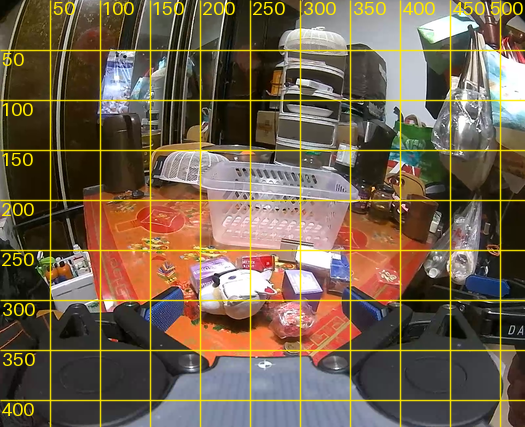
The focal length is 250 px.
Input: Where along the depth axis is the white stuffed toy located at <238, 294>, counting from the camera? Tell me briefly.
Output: 10.2 inches from the camera.
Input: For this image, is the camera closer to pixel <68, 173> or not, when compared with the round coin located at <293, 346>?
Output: no
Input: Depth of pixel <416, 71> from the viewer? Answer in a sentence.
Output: That's 39.2 inches.
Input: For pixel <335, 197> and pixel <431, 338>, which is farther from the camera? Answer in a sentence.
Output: Pixel <335, 197> sits farther back.
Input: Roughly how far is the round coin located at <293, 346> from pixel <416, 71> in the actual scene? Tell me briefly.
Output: Around 62.5 inches.
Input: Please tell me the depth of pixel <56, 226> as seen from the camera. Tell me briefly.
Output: Roughly 35.4 inches from the viewpoint.
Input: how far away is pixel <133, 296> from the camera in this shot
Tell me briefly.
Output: Somewhere near 11.9 inches.
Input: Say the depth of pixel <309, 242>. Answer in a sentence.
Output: It's about 17.6 inches away.
